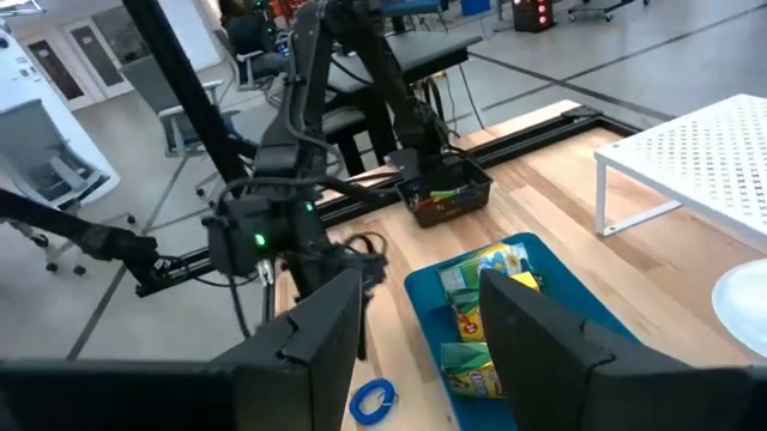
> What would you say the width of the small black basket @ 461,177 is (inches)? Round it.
6
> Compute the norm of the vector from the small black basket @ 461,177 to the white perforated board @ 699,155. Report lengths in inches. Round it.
15
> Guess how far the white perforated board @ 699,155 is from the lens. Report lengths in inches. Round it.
17
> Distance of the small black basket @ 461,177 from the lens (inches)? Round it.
31
